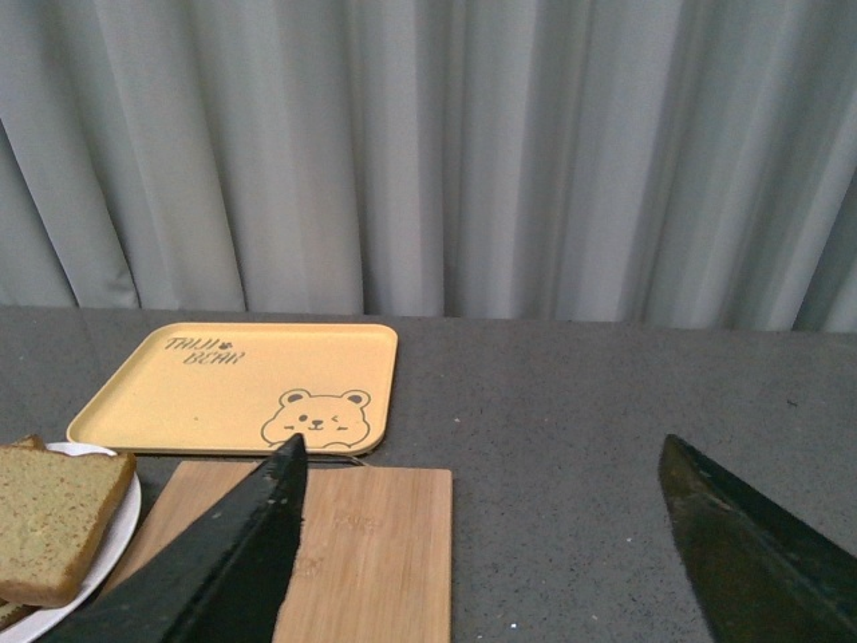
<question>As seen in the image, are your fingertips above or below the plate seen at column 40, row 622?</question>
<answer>above</answer>
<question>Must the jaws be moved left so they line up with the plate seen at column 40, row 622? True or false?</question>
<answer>true</answer>
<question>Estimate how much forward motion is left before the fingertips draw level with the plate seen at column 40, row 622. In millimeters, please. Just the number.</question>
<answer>123</answer>
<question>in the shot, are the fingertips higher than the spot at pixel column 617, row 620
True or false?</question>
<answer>true</answer>
